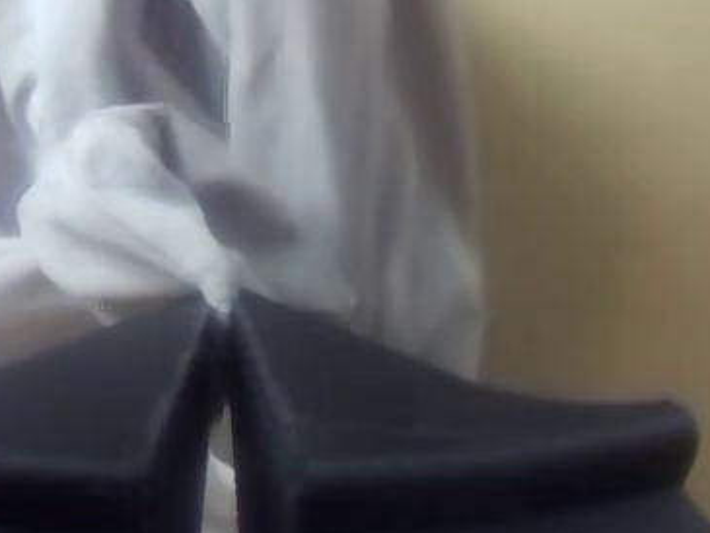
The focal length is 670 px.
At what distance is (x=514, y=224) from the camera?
0.284m

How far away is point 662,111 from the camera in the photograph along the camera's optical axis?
0.989 ft

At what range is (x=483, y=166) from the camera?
28.4 cm

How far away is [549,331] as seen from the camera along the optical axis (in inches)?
11.07

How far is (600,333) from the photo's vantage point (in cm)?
28.4

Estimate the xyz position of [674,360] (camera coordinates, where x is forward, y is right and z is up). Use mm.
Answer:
(289, 151, -50)

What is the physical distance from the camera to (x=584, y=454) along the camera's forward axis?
44 millimetres

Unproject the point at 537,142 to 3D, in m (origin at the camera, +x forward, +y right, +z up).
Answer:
(0.289, 0.083, 0.052)

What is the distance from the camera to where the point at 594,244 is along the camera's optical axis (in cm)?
28.8

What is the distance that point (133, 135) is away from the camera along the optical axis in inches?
5.08

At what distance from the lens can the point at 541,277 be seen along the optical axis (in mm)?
283

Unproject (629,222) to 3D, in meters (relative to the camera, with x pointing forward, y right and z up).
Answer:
(0.292, 0.128, 0.015)

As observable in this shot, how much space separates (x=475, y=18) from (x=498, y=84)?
0.110 feet

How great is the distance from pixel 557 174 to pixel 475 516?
0.866 feet

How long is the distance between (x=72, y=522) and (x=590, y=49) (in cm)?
31.5
